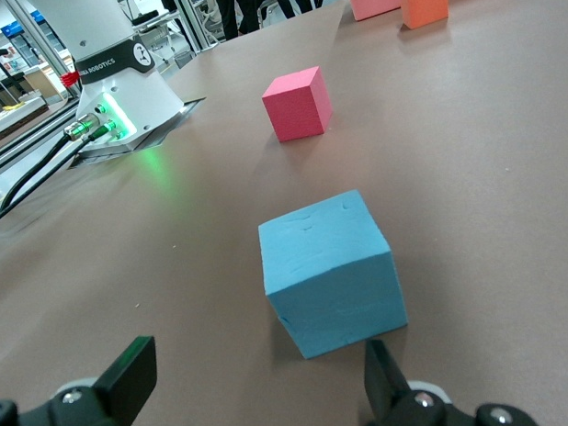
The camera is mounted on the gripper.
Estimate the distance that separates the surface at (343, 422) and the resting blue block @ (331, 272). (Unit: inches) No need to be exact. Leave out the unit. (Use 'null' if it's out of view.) 3
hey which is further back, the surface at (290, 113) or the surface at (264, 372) surface at (290, 113)
